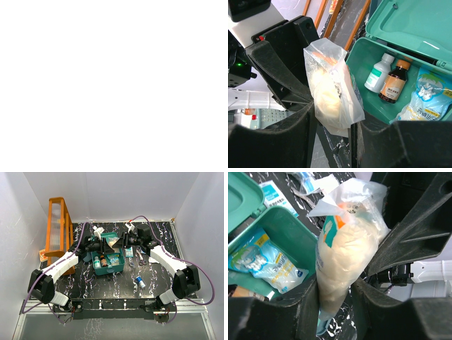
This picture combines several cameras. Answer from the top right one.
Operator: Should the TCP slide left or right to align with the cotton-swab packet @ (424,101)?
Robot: right
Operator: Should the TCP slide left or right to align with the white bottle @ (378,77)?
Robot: right
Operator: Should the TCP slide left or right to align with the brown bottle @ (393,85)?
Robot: right
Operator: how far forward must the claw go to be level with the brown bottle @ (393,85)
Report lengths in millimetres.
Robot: 110 mm
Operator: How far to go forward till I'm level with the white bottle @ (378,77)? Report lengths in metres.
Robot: 0.149 m
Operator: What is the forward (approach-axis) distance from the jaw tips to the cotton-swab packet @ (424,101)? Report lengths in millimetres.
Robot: 60 mm
